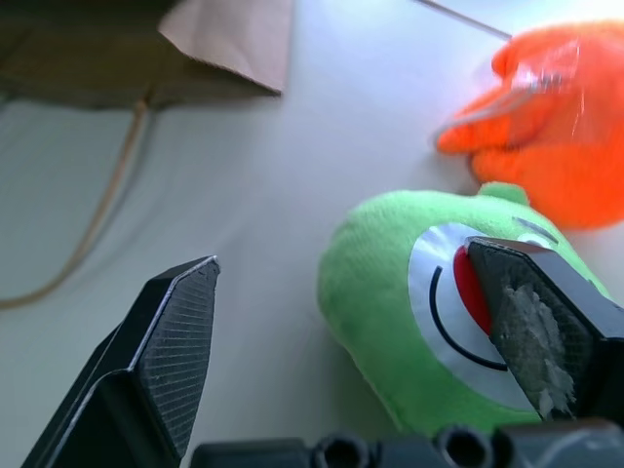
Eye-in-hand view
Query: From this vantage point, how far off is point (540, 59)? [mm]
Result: Its depth is about 154 mm.
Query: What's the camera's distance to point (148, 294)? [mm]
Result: Depth: 75 mm.
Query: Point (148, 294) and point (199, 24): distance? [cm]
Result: About 15.3 cm apart.
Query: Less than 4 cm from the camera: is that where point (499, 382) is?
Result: nope
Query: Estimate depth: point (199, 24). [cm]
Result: Maybe 17.9 cm.
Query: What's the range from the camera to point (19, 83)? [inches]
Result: Its depth is about 7.2 in.
